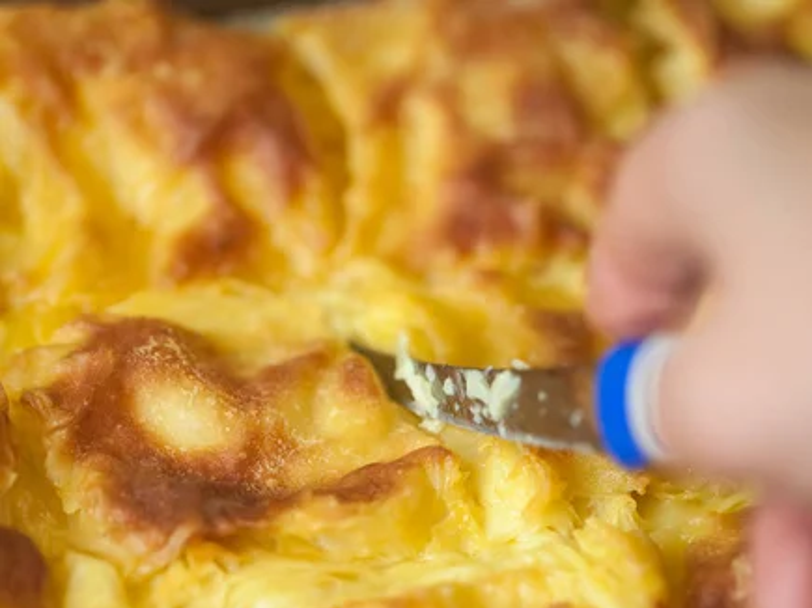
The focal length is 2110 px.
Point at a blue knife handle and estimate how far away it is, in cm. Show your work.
Location: (631, 400)
Edges: (626, 467), (637, 340)
Apparent span = √((637 - 626)² + (467 - 340)²) = 127 px
True span ≈ 2.1 cm
Distance from the camera = focal length · true span / apparent span = 2110 · 2.1 / 127 = 34.9 cm
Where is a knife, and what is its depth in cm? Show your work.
Location: (540, 400)
Edges: (383, 385), (648, 407)
Apparent span = √((648 - 383)² + (407 - 385)²) = 266 px
True span ≈ 4.9 cm
Distance from the camera = focal length · true span / apparent span = 2110 · 4.9 / 266 = 38.9 cm
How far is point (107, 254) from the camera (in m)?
0.501
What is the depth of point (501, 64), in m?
0.557
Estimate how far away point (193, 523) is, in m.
0.428
